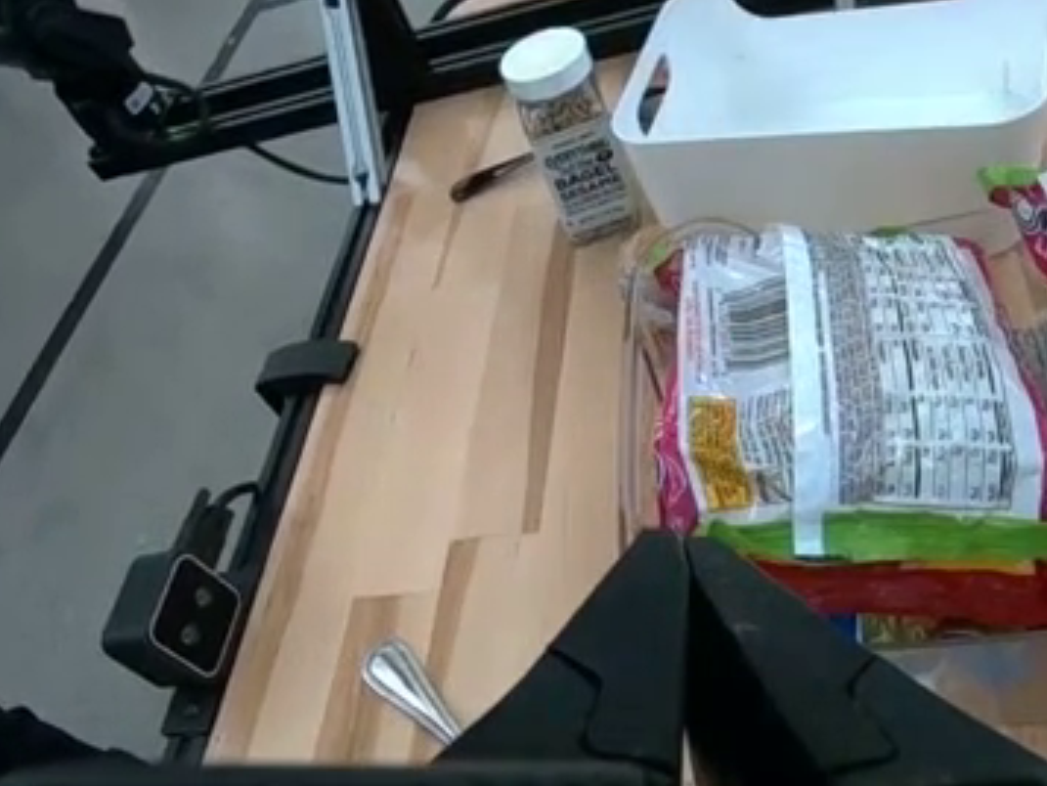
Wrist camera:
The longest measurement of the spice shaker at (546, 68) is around 4.4 inches.
